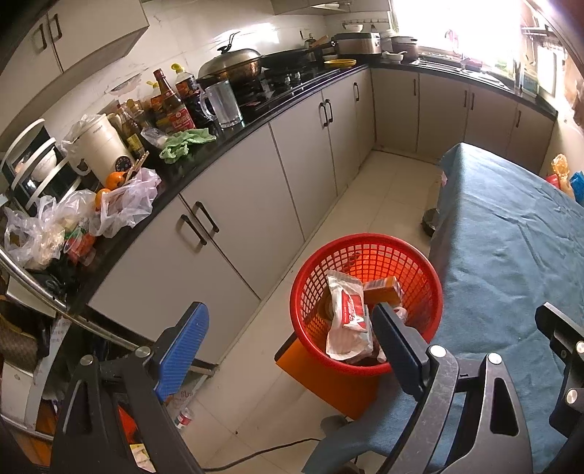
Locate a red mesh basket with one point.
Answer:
(361, 239)

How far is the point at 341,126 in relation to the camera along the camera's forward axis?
43.72 inches

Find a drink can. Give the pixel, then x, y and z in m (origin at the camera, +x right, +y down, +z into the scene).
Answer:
(184, 419), at (-0.510, 0.844, 0.731)

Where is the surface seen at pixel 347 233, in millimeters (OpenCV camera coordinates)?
(326, -55, 1261)

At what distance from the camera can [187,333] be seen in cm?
8.5

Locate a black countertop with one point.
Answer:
[233, 142]

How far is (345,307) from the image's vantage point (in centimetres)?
28.4

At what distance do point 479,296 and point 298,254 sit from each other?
3.307ft

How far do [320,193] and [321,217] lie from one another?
16.7 centimetres

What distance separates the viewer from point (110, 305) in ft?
1.423

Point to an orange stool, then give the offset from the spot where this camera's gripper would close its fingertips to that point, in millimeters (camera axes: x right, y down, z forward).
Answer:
(328,382), offset (71, 226, 225)

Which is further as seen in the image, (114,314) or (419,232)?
(419,232)

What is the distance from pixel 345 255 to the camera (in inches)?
13.97

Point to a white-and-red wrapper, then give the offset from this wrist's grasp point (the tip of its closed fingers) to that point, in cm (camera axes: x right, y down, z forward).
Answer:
[347,313], offset (7.5, 5.8, 14.8)

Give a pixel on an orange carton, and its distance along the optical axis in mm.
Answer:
(383, 289), 337 mm

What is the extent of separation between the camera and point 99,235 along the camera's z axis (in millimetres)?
396

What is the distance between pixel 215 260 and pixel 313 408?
2.375 feet

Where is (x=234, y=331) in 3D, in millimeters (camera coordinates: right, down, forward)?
(-261, 414, 959)

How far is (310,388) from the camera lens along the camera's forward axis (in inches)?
14.08

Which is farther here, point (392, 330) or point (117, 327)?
point (117, 327)

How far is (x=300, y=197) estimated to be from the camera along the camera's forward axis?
3.368 feet

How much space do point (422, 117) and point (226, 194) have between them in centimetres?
149.2

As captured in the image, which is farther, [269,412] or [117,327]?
[269,412]
